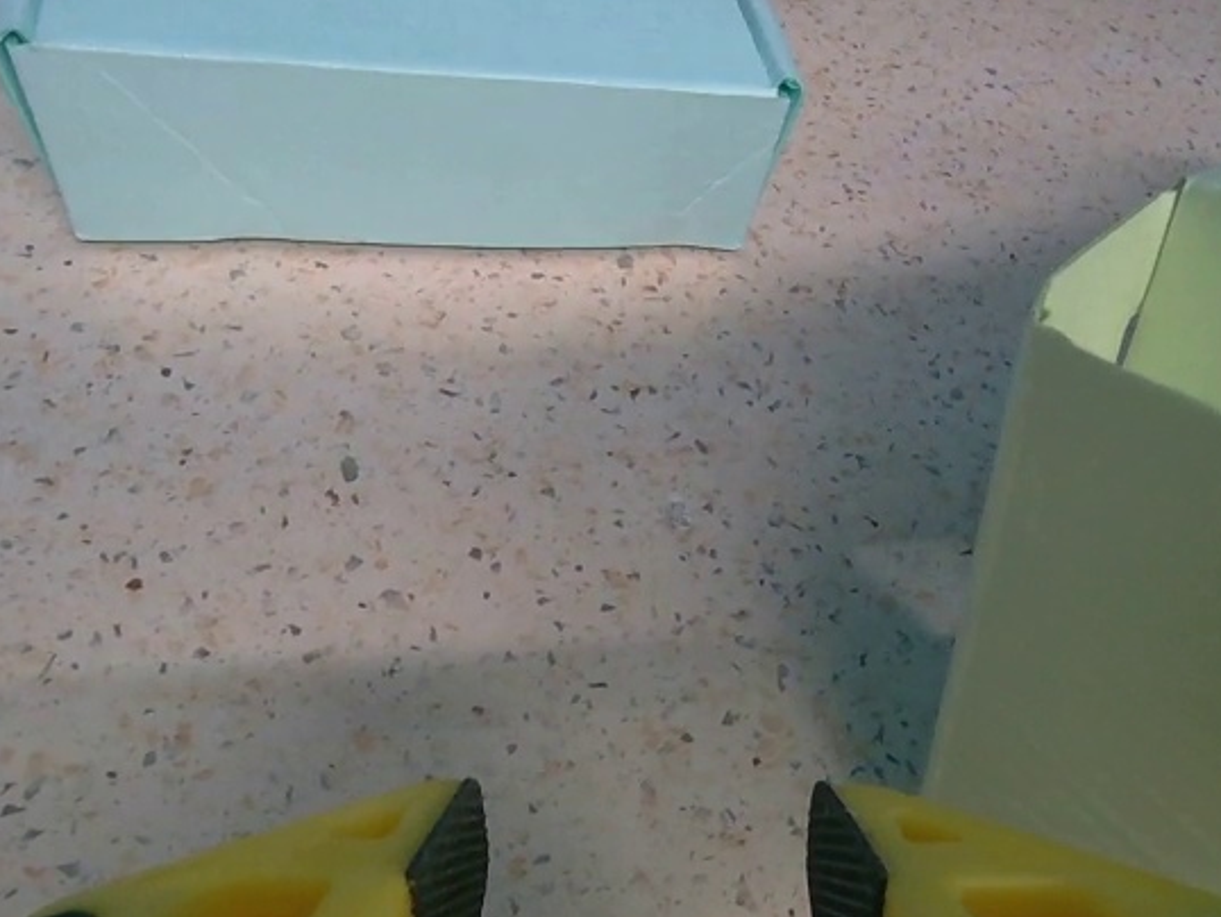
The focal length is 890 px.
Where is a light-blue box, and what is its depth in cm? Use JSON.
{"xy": [391, 103], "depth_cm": 17.1}
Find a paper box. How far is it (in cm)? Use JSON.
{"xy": [1151, 704], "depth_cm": 9.2}
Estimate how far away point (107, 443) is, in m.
0.160
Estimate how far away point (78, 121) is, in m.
0.161
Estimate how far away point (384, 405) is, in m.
0.177
